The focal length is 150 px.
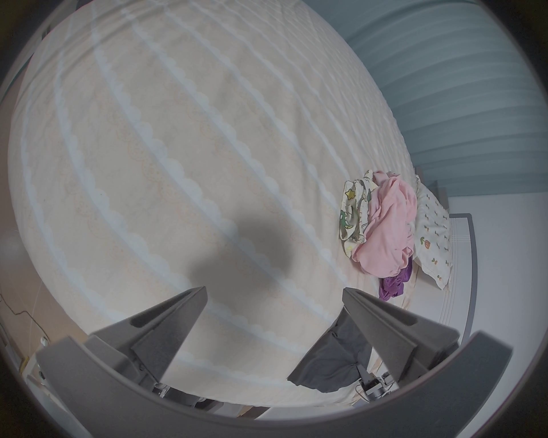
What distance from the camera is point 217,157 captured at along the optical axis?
0.500 feet

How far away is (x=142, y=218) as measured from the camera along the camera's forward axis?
4.43 inches

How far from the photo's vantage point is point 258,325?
171 millimetres

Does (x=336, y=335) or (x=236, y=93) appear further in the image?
(x=336, y=335)

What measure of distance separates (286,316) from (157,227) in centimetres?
20.1

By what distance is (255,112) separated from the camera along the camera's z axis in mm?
176

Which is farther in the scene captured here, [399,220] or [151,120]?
[399,220]

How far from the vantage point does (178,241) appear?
0.13m

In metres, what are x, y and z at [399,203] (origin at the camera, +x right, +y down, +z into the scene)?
(0.261, -0.032, 0.248)

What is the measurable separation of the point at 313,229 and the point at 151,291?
21.9cm

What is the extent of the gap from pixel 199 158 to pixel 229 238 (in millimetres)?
93

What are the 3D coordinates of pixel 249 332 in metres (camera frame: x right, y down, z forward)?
(-0.031, 0.148, 0.163)

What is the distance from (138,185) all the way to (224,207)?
92 millimetres

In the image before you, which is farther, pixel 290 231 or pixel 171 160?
pixel 290 231

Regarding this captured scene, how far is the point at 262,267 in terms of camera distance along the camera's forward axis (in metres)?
0.18

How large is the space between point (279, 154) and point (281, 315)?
8.91 inches

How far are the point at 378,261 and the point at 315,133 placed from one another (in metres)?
0.26

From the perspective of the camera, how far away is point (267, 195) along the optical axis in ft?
0.60

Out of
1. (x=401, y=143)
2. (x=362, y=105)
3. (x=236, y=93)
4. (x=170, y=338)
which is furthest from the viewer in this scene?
(x=401, y=143)

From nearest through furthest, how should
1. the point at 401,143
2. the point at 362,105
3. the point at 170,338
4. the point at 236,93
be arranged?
the point at 170,338 < the point at 236,93 < the point at 362,105 < the point at 401,143

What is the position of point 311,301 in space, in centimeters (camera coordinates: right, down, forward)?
(6.3, 13.6, 21.9)

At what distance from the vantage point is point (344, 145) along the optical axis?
282 millimetres

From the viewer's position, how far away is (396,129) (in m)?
0.64
